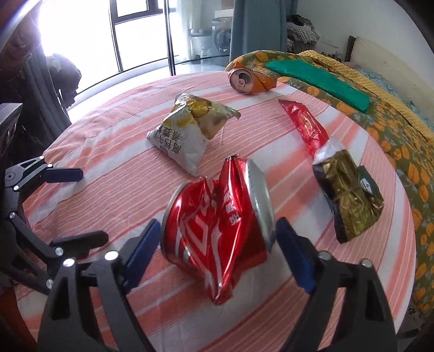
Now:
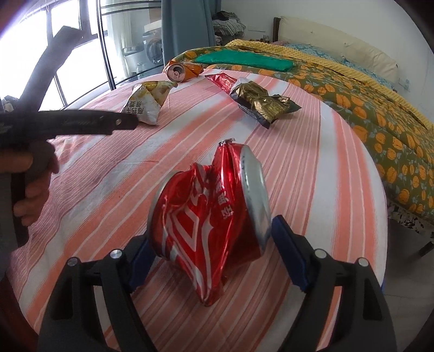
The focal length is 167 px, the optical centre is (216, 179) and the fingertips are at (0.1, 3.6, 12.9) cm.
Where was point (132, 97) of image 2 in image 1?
[168, 120]
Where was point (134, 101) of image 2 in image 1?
[170, 129]
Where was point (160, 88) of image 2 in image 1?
[213, 116]
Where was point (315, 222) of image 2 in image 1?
out of view
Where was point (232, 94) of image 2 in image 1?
[317, 167]
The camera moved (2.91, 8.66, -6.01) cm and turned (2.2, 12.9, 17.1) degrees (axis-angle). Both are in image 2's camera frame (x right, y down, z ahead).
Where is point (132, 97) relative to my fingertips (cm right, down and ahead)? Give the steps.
Same point in image 1: (168, 120)
Lens distortion: too large to triangulate
Depth ≈ 19.5 cm
Right of the camera ≈ -12.0 cm
Down from the camera ≈ -11.7 cm
Offset = (right, down, depth) - fingertips = (-12.0, -11.7, 19.5) - (0.1, 3.6, 12.9) = (-12.1, -15.3, 6.6) cm
Is that point where the fingertips would close? no
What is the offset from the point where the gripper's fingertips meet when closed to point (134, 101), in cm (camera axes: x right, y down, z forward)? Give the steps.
Same point in image 1: (170, 129)
Lens distortion: too large to triangulate
Depth ≈ 19.6 cm
Right of the camera ≈ -11.6 cm
Down from the camera ≈ -10.9 cm
Offset = (right, down, depth) - fingertips = (-11.6, -10.9, 19.6) - (0.1, 3.6, 12.9) = (-11.7, -14.5, 6.7) cm
Is that point where the fingertips would close? no
